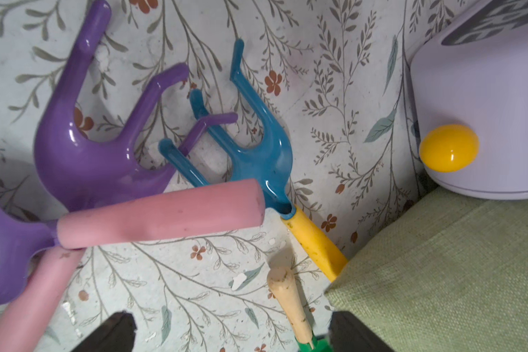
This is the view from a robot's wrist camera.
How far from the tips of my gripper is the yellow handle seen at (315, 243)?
10.9 centimeters
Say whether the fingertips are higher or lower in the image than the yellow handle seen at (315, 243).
lower
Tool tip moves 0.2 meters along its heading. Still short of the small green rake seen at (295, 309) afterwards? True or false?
false
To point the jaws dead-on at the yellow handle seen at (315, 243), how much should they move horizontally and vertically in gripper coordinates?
6.2 centimeters right; 2.9 centimeters down
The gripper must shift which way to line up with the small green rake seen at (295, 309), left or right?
right
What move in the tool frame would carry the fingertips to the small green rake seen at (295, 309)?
4.8 centimeters right; 7.9 centimeters down; 6.7 centimeters forward
